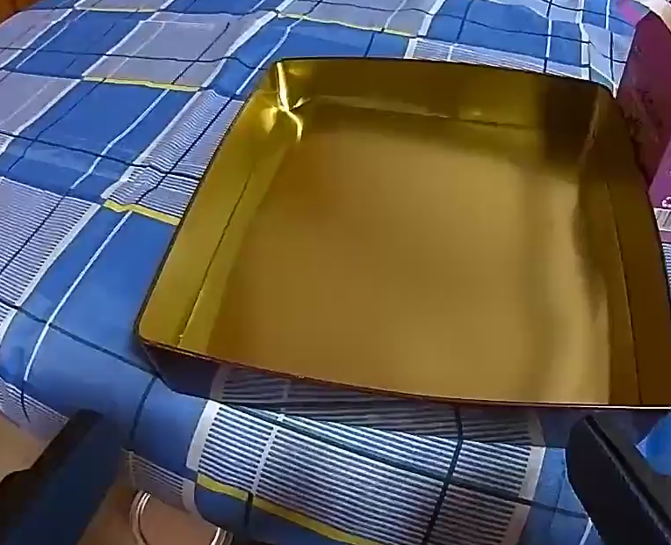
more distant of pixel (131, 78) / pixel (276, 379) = pixel (131, 78)
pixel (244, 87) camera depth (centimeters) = 48.8
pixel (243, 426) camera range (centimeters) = 28.6
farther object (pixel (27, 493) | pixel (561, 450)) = pixel (561, 450)
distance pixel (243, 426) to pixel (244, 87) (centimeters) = 33.1
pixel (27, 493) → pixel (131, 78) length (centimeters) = 53.6
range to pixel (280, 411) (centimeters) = 28.7
